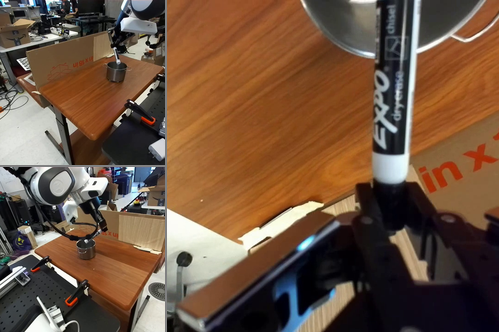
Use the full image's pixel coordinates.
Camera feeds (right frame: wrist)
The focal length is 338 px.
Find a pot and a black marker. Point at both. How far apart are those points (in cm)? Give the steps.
Pot: at (347, 27), depth ≈ 18.2 cm
Black marker: at (393, 96), depth ≈ 13.4 cm
Difference across the image ≈ 5.0 cm
Depth difference = 18.2 − 13.4 = 4.8 cm
Distance = √(difference across the image² + depth difference²) = √(5.0² + 4.8²) = 6.9 cm
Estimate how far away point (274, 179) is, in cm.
32.2
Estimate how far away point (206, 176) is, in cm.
30.6
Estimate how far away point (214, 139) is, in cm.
27.7
